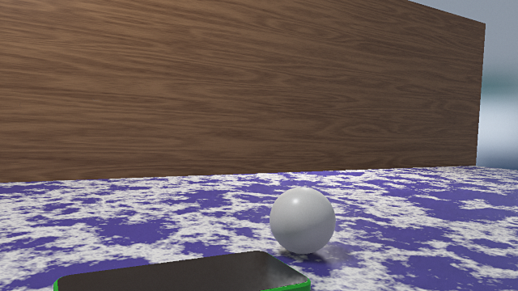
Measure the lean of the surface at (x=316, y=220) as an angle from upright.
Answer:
13°.
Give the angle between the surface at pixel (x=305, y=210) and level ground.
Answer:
61°.
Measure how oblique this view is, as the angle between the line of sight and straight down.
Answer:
87°.
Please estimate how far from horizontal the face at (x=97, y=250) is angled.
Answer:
0°.
